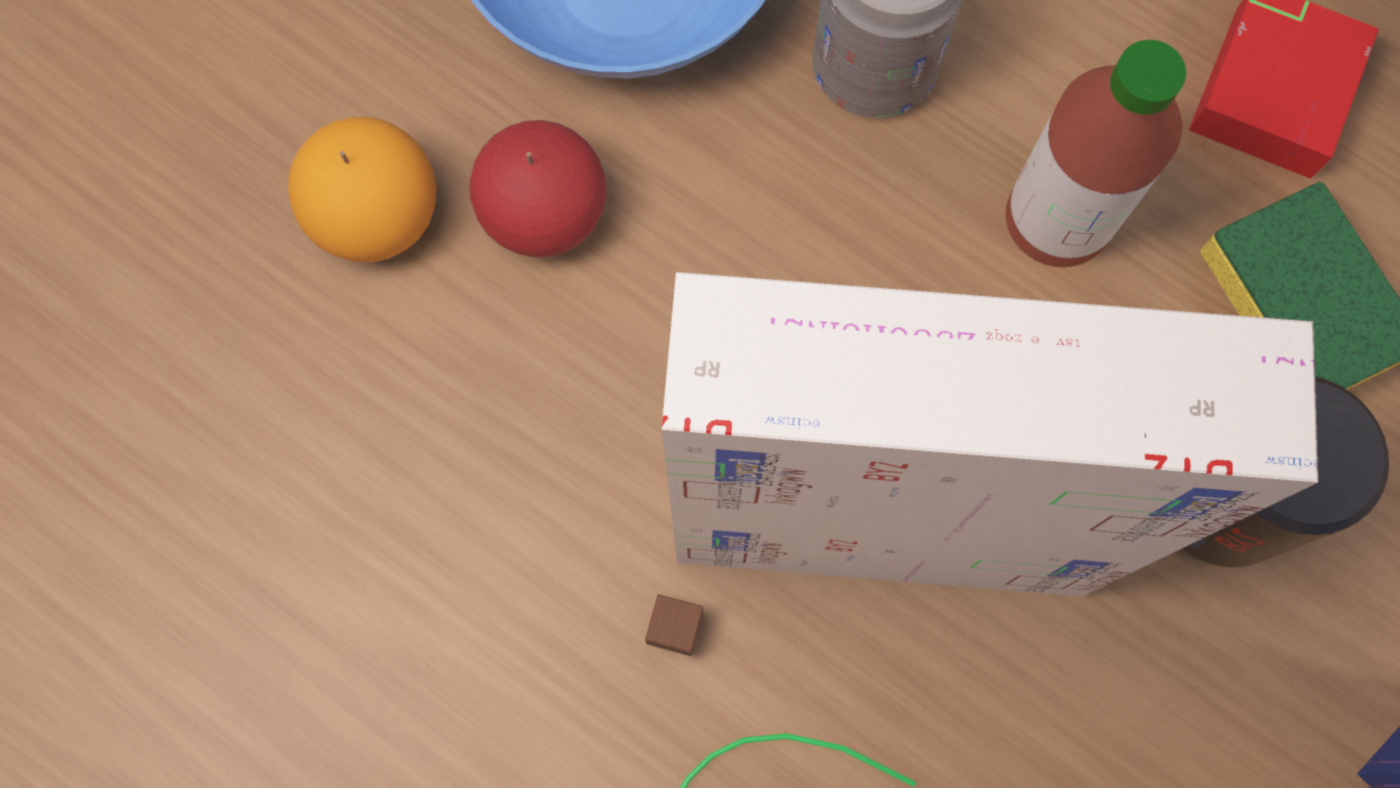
camera range to the box @ (1285, 82) (mm): 774
the sponge @ (1312, 282) z distance from camera (mm): 745
farther object (the block @ (674, 625) | pixel (998, 406)): block @ (674, 625)
the bottle @ (1098, 155) range from camera (mm): 659
pixel (41, 378) depth from viewpoint (mm): 762
